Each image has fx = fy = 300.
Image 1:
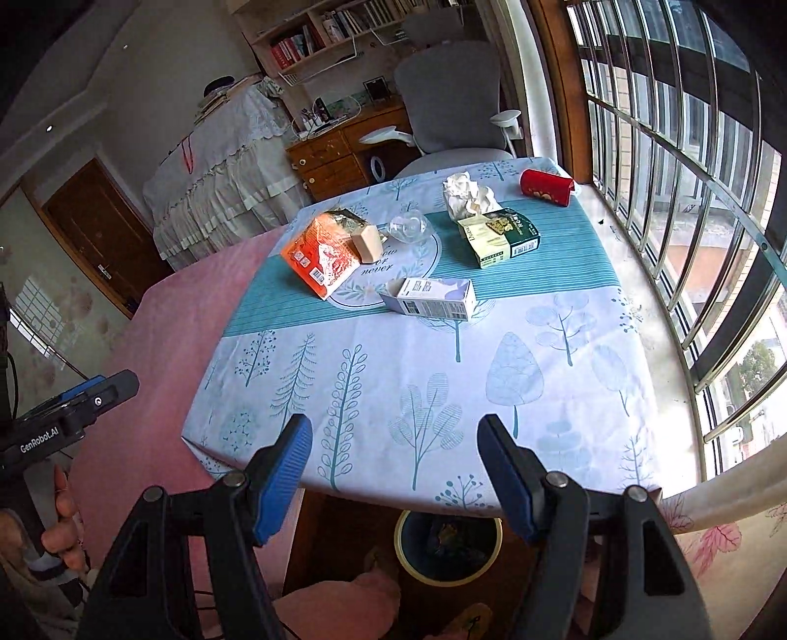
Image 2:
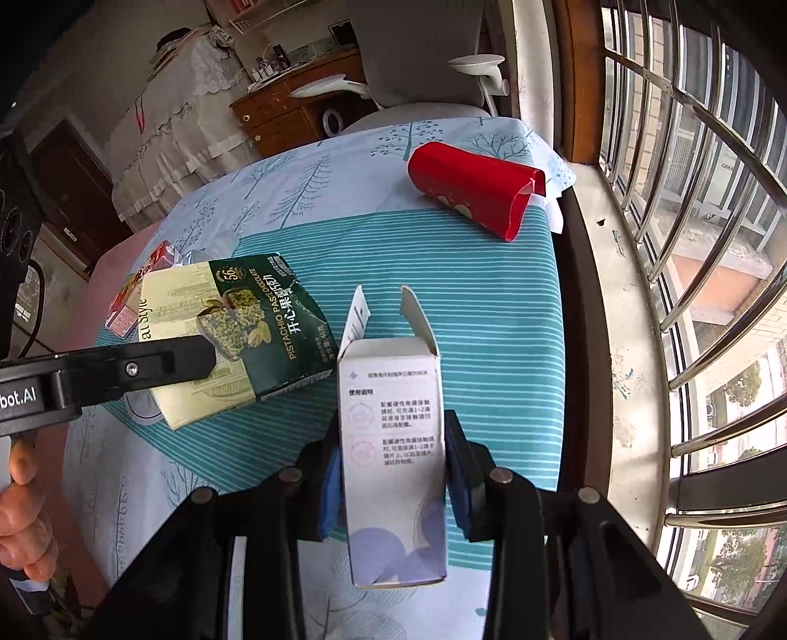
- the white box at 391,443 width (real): 3.3cm
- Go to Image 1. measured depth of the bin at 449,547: 66.3cm
